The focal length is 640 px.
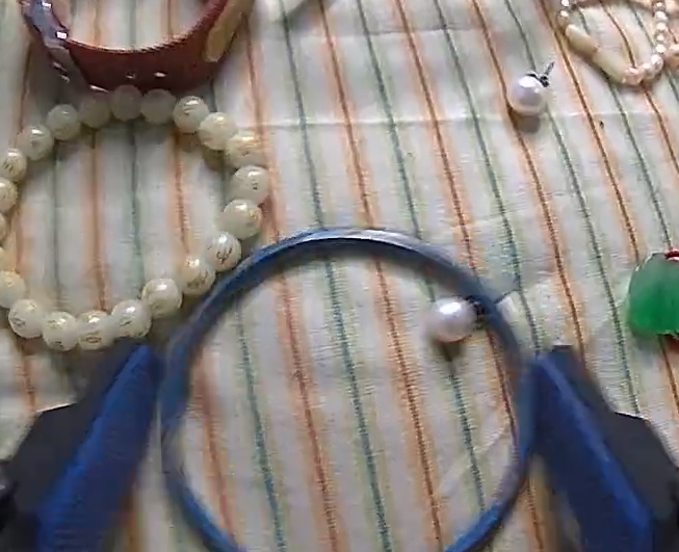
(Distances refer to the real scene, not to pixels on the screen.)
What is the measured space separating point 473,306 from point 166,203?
0.212 ft

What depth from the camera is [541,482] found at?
113 mm

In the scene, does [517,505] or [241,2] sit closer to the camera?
[517,505]

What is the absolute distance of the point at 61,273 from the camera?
12.2 centimetres

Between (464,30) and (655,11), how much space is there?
0.187 feet

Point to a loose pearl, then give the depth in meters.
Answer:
(451,321), 0.122 meters

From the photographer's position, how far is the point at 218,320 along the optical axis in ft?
0.395

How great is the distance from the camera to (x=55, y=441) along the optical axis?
0.086 meters

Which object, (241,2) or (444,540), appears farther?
(241,2)

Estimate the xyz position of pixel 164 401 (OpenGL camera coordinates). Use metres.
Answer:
(-0.033, -0.024, -0.116)

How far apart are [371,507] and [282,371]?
0.030 metres

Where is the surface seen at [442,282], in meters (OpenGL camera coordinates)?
(0.020, -0.001, -0.124)

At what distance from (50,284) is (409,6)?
0.103 meters

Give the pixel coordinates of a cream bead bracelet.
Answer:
(119, 222)

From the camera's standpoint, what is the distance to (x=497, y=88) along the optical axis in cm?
13.8

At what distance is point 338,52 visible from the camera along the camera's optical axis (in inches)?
5.49

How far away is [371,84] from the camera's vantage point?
13.7 centimetres

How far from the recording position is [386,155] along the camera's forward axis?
0.432 feet

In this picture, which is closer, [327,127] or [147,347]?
[147,347]
